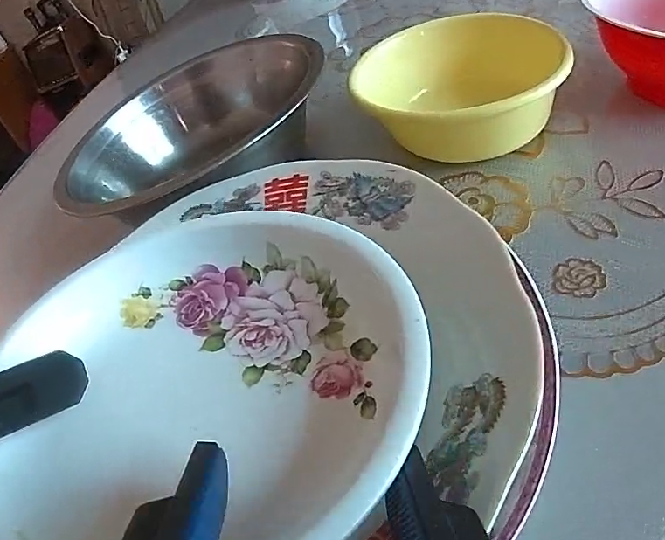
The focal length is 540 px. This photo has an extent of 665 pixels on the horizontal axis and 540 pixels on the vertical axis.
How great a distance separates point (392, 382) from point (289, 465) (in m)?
0.036

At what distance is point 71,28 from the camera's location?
84.04 inches

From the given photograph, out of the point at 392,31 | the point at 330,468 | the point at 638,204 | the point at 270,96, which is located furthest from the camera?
the point at 392,31

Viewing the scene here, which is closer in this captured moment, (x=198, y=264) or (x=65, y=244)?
(x=198, y=264)

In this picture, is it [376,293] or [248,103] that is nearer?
[376,293]

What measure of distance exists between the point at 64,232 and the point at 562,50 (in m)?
0.341

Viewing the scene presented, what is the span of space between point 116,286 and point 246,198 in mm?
65

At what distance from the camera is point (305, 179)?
0.704 feet

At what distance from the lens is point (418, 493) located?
9.6 centimetres

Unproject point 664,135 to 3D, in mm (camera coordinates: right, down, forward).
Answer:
(164, -70, 225)

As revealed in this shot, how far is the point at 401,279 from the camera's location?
14.4cm

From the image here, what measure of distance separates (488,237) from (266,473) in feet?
0.310

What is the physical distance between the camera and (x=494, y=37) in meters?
0.274

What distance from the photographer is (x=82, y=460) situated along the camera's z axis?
149mm

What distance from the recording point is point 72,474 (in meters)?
0.144

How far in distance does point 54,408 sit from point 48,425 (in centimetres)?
1.5

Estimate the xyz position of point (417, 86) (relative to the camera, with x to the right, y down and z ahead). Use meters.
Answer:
(0.049, -0.104, 0.292)

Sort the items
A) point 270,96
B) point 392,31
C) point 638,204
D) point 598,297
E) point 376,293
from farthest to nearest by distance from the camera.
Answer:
point 392,31, point 270,96, point 638,204, point 598,297, point 376,293

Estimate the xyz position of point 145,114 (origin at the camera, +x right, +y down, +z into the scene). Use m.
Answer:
(-0.124, -0.106, 0.337)

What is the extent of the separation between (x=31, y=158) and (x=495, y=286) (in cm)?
54.5

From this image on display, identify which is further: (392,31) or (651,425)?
(392,31)

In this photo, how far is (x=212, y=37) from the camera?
0.561 meters

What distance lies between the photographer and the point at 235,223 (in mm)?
185
